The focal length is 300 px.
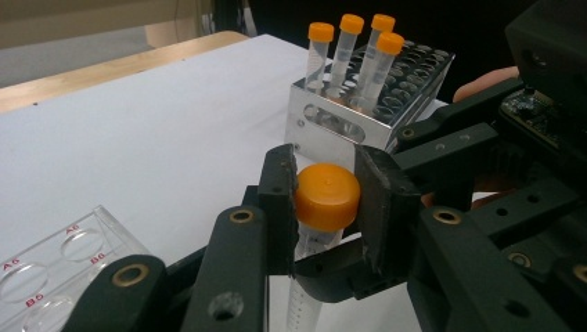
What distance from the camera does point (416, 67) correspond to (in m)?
0.345

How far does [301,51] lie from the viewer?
0.544 metres

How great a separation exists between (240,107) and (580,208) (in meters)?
0.339

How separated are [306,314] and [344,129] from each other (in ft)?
0.613

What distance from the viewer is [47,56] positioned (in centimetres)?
185.1

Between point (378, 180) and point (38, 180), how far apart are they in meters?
0.297

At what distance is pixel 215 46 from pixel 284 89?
0.744 ft

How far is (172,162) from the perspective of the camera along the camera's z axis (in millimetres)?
292

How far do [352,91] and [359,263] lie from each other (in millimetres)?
219

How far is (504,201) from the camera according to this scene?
96 mm

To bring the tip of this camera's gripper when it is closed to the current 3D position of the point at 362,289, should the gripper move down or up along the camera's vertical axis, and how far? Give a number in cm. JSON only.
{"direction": "down", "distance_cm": 4.1}

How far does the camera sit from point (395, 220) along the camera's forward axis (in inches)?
3.06

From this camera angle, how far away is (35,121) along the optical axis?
314mm

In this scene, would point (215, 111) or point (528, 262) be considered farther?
point (215, 111)

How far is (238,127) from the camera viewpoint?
347mm

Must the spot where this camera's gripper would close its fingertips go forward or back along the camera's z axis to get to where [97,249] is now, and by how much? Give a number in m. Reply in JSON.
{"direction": "forward", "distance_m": 0.029}

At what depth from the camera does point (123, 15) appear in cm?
142.2

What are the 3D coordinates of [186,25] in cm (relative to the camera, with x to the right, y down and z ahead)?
(-58.7, -77.2, 164.0)

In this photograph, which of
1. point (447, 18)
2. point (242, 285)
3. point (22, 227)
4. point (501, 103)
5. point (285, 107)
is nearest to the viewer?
point (242, 285)

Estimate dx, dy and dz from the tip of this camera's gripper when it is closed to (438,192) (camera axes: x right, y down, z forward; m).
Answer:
(0.056, 0.010, 0.024)

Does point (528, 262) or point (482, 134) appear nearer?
point (528, 262)

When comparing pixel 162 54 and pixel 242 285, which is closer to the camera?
pixel 242 285

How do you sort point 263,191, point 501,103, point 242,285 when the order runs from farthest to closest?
1. point 501,103
2. point 263,191
3. point 242,285

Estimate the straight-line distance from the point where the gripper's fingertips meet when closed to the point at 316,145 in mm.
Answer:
195

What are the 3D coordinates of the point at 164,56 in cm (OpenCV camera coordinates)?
(-22.2, -18.9, 51.3)

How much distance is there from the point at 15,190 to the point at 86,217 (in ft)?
0.505

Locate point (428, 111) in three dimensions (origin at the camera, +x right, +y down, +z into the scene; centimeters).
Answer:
(19.3, -7.8, 42.7)
